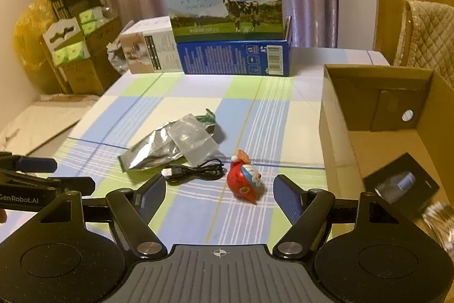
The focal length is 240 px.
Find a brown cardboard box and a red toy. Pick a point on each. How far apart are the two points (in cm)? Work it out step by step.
Brown cardboard box: at (365, 133), depth ≈ 37.1 cm
Red toy: at (244, 179), depth ≈ 30.4 cm
Offset in the image plane ≈ 23.3 cm
Depth offset = 37.1 - 30.4 = 6.7 cm
Distance = √(offset in the image plane² + depth offset²) = √(23.3² + 6.7²) = 24.2 cm
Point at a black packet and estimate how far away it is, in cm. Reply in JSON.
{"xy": [402, 182], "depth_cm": 23.3}
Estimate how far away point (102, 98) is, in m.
0.617
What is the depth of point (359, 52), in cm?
61.2
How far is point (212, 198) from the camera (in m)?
0.334
